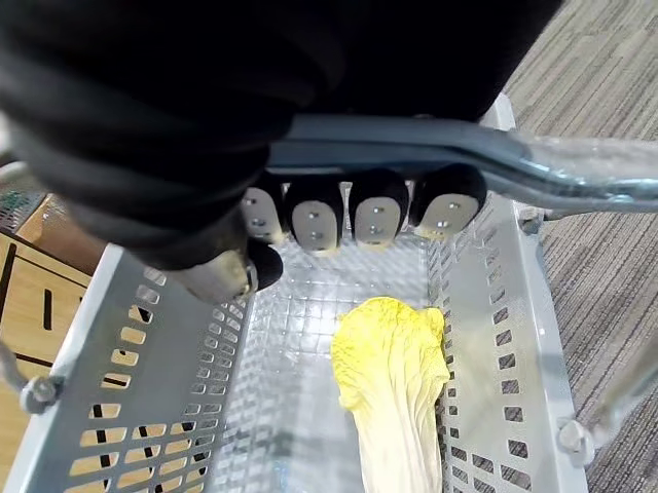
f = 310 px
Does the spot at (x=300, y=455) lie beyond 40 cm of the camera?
no

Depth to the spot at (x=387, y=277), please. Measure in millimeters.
356 mm

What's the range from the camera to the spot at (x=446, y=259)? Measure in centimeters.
27.5 cm

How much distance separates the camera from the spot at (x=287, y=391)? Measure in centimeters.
32.0 cm

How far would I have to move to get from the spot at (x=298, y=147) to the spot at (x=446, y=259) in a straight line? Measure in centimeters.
23.5 cm

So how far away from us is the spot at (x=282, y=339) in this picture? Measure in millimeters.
344 mm

